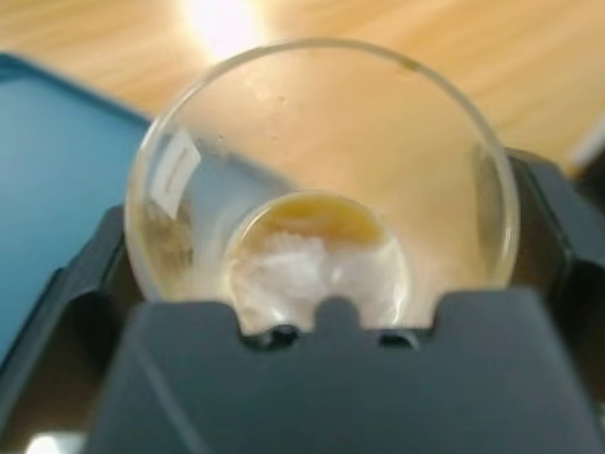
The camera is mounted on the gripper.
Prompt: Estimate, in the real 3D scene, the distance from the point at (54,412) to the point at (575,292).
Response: 92 mm

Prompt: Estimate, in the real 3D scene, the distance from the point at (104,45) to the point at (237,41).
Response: 85 mm

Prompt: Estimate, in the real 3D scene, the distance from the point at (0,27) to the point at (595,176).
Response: 372 mm

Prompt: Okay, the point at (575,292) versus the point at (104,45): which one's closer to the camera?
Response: the point at (575,292)

